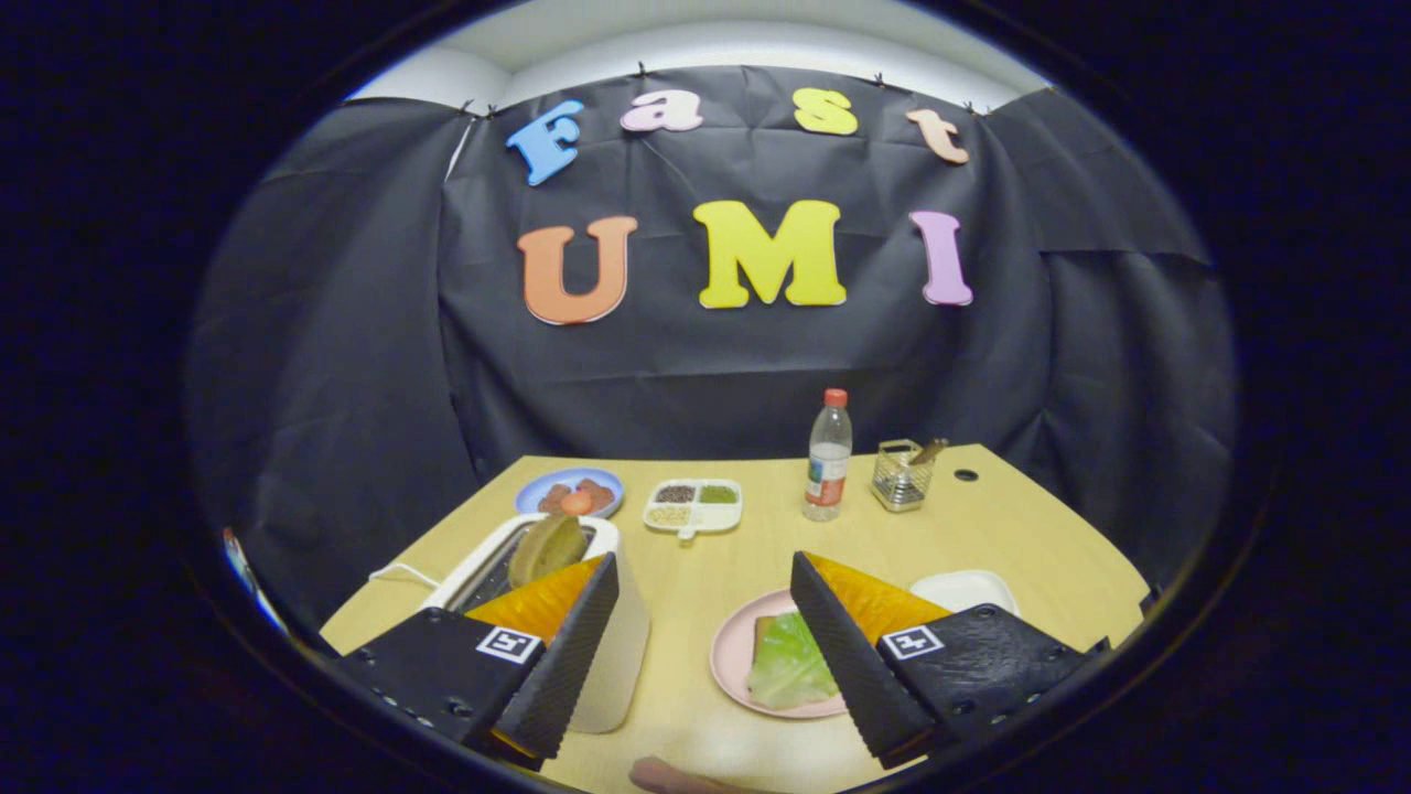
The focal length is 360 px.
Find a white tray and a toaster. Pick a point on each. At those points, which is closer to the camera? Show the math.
White tray: pixel (708, 516), depth ≈ 51.8 cm
Toaster: pixel (477, 582), depth ≈ 16.5 cm
Depths: 16.5 < 51.8
Closer: toaster
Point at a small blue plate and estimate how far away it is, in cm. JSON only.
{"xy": [566, 478], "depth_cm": 63.1}
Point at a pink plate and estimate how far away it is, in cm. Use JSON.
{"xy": [732, 648], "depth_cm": 26.5}
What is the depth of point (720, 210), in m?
0.74
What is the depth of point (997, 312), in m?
0.73
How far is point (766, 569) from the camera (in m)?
0.41
